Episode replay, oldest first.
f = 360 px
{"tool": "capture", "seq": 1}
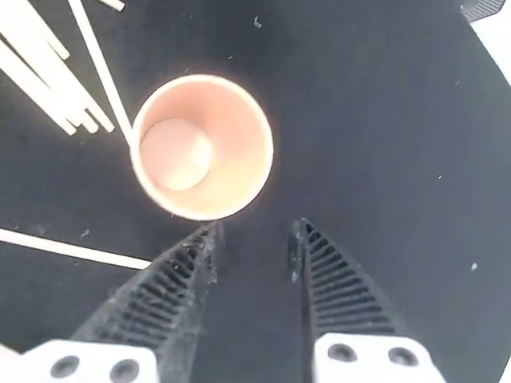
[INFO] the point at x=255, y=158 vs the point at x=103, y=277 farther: The point at x=103, y=277
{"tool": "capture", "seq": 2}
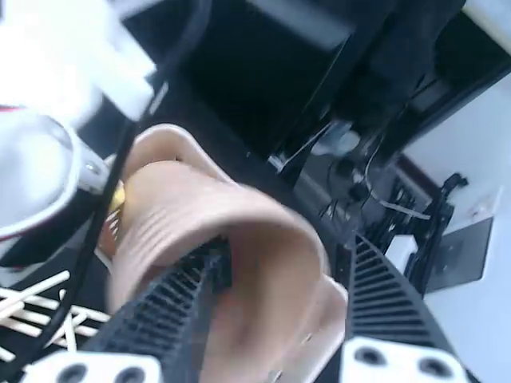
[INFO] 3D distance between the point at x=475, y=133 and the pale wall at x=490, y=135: 3.9 centimetres
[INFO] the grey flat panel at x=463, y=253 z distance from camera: 85.9 centimetres
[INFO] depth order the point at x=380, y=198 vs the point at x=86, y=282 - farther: The point at x=380, y=198
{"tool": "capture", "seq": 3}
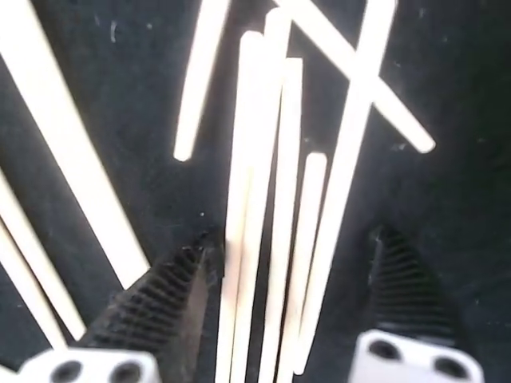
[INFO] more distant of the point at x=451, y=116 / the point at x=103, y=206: The point at x=103, y=206
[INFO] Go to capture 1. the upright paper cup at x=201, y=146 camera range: 27.9 centimetres
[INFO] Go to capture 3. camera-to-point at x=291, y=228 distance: 12.1 centimetres
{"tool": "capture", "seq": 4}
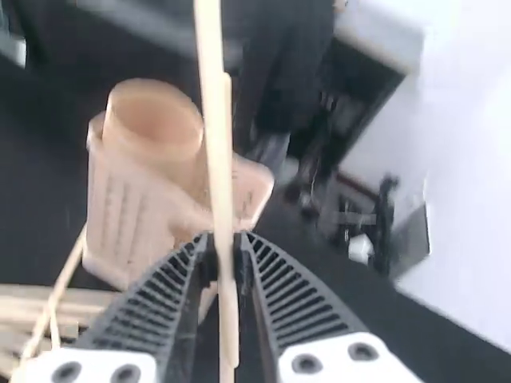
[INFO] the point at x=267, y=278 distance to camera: 10.5 centimetres
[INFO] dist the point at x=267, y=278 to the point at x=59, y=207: 37.2 centimetres
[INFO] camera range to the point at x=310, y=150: 131.1 centimetres
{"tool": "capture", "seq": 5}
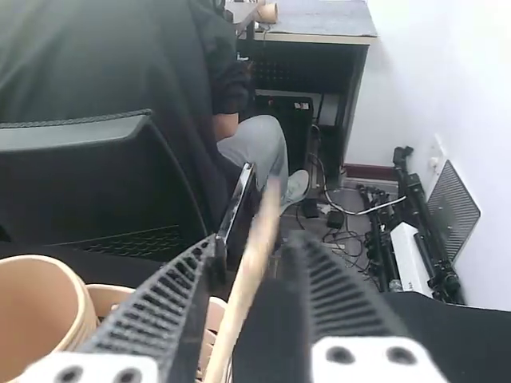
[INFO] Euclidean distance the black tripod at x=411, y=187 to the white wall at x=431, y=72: 30.9 centimetres
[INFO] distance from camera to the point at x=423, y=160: 96.9 centimetres
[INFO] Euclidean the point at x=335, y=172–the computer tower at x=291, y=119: 22.4 centimetres
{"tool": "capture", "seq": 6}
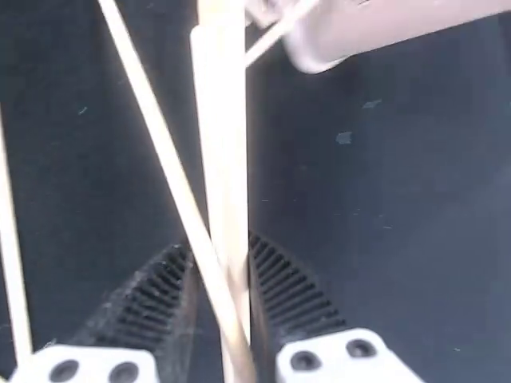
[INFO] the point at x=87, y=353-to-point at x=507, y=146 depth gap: 29.4 centimetres
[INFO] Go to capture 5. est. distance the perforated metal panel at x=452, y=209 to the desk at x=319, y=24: 54.6 centimetres
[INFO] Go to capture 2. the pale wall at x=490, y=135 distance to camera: 99.5 centimetres
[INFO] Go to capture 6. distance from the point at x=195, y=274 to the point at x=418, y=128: 26.3 centimetres
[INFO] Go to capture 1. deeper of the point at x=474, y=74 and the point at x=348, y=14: The point at x=474, y=74
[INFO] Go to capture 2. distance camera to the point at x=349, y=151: 109.9 centimetres
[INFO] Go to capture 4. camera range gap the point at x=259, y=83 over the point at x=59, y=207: 18.6 centimetres
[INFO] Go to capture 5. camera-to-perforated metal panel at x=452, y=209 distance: 80.1 centimetres
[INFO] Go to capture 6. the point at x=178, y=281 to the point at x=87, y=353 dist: 3.1 centimetres
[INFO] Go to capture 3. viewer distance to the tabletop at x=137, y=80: 10.0 centimetres
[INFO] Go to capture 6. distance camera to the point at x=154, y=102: 20.7 centimetres
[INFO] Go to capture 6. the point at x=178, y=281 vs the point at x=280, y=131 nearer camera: The point at x=178, y=281
